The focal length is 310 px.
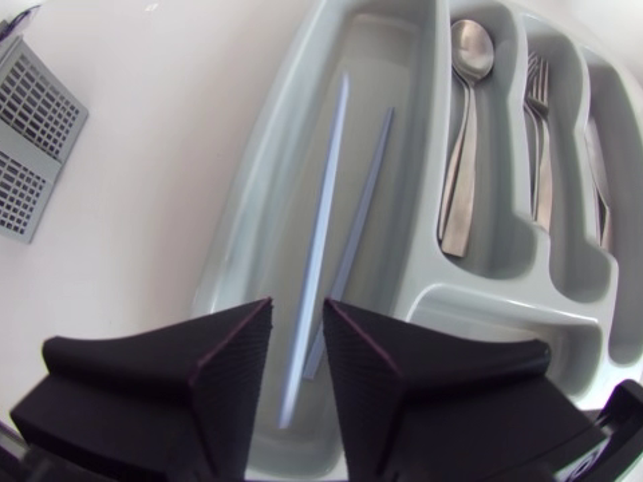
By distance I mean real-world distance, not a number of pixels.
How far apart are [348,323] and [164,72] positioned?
0.881 ft

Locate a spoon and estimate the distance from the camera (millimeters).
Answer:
(468, 123), 181 millimeters

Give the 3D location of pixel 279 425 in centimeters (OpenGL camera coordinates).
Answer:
(-2.1, -10.1, -14.4)

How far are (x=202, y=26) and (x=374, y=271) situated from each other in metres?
0.284

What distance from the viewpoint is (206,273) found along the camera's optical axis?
129 mm

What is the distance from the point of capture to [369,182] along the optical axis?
0.180 metres

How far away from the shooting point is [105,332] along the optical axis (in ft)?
0.537

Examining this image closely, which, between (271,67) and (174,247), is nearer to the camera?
(174,247)

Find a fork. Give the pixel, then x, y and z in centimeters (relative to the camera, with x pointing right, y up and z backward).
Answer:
[541, 134], at (17.2, 7.9, -18.0)

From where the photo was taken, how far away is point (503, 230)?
15.0 cm

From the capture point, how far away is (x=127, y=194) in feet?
0.618

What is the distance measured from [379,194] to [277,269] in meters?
0.074

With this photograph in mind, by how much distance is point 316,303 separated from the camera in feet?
0.538

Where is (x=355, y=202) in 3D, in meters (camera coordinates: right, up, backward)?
(0.020, 0.022, -0.178)

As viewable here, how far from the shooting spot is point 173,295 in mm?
170

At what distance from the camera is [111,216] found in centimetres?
18.5

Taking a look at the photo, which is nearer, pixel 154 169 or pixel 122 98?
pixel 154 169

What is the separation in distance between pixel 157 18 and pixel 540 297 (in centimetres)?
43.5

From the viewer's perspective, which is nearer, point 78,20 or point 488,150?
point 488,150
